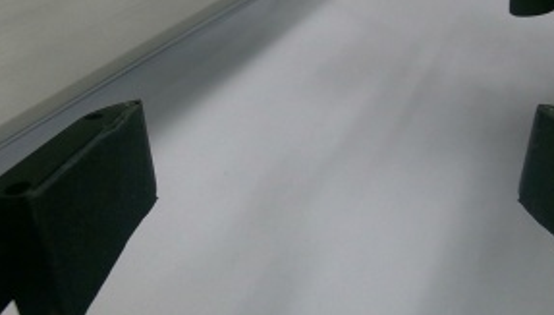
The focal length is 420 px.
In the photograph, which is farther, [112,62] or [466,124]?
[466,124]

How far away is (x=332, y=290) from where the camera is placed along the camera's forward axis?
0.615ft

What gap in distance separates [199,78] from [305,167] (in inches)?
3.51

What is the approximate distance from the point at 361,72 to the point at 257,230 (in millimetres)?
145

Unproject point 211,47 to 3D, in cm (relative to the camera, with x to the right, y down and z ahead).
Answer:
(-4.4, -7.4, 28.1)

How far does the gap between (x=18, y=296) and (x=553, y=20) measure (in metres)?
0.468

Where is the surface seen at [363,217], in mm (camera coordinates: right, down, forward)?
(45, 30, 213)

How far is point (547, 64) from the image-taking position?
0.330 metres

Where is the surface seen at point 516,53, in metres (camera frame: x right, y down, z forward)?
(0.202, -0.088, 0.333)

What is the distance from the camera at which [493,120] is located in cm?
27.6

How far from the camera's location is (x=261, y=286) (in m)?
0.185

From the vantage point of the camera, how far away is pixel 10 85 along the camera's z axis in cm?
21.5

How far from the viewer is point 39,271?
0.069 m

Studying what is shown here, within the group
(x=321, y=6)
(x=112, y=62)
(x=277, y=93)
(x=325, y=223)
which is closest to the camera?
(x=325, y=223)

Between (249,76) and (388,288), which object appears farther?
(249,76)

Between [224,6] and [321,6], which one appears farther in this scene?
[321,6]

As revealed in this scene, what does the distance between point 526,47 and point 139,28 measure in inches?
12.25

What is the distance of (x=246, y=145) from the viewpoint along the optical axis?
0.232m

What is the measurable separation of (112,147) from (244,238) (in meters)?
0.122

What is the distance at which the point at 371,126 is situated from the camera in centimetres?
25.6

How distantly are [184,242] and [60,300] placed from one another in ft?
0.404

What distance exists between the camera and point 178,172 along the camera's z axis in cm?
21.5

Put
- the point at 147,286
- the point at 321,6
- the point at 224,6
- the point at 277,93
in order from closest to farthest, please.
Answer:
the point at 147,286
the point at 277,93
the point at 224,6
the point at 321,6
